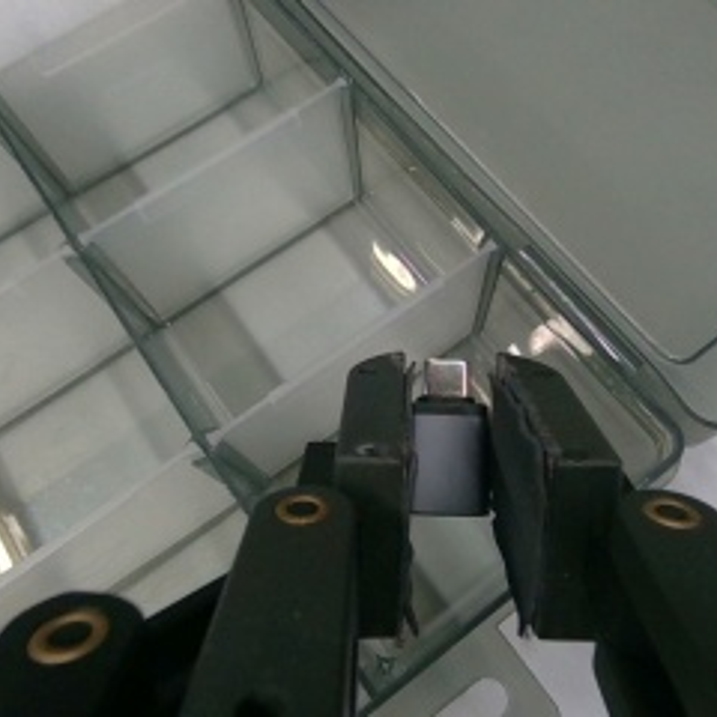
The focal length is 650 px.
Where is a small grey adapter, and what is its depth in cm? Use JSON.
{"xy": [449, 449], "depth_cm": 9.2}
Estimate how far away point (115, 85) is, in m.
0.156
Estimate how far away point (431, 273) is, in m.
0.163
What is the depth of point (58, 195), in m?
0.168
